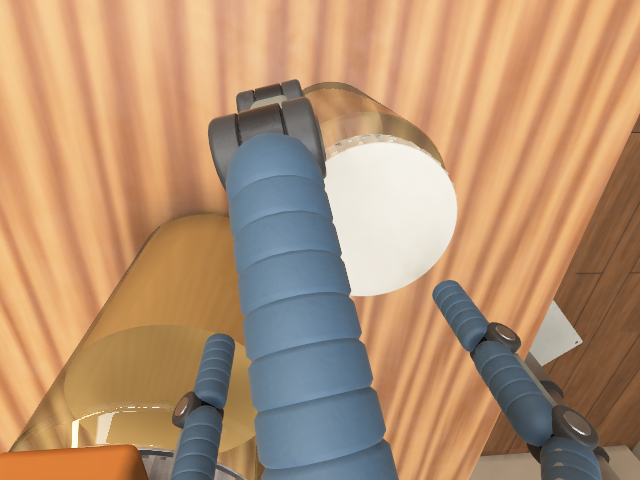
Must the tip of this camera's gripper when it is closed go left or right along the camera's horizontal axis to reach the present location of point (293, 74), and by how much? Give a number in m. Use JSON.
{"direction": "left", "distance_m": 0.024}

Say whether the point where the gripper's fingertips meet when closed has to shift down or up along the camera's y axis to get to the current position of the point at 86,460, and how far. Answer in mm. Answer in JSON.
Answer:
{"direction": "down", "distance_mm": 68}

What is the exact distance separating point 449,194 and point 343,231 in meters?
0.059

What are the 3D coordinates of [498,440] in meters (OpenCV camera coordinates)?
(1.062, 1.193, 2.126)

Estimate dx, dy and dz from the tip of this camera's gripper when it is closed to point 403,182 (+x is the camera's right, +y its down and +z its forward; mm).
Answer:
(43, -40, 7)

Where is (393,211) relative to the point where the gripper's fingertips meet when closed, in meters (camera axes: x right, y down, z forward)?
(0.040, -0.026, 0.014)

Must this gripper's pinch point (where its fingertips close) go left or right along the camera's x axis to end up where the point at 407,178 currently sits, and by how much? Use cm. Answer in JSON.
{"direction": "right", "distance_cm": 4.5}

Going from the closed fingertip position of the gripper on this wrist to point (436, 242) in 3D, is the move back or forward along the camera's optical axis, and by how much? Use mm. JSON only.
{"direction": "forward", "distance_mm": 27}

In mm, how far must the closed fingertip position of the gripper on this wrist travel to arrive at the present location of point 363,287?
49

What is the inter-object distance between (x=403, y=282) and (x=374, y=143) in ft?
0.285

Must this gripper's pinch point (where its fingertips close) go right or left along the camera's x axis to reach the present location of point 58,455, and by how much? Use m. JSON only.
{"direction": "left", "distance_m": 0.094}

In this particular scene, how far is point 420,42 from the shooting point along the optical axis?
332 mm

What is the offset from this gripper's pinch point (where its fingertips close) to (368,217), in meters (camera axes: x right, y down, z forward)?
(0.027, -0.023, 0.014)

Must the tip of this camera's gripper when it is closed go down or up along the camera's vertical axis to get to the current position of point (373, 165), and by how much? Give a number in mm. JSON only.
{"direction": "up", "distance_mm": 48}

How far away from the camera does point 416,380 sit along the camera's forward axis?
22.38 inches

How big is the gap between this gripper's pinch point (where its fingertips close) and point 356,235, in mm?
31

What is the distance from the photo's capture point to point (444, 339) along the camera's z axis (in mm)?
529

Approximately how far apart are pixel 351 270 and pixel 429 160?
0.240 feet

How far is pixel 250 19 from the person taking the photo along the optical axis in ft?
1.017

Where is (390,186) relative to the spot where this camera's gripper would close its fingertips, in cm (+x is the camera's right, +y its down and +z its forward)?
(3.7, -3.8, 0.7)
